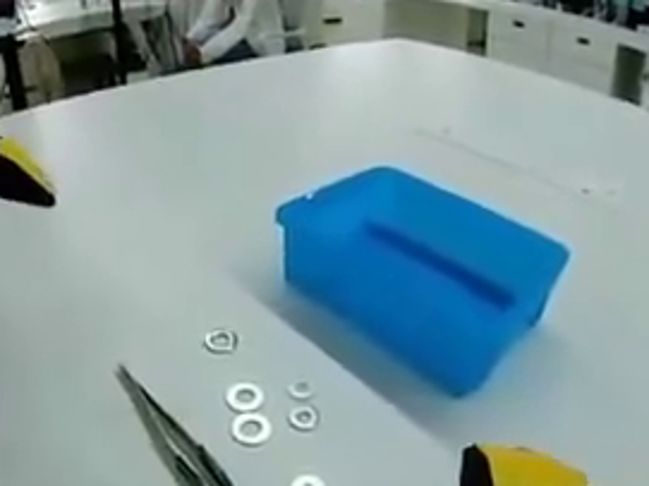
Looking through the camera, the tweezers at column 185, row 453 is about 22.3 cm away.
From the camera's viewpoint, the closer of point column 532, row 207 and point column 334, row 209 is point column 334, row 209.
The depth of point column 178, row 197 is 44.4 cm.
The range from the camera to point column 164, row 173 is 49.0 cm.
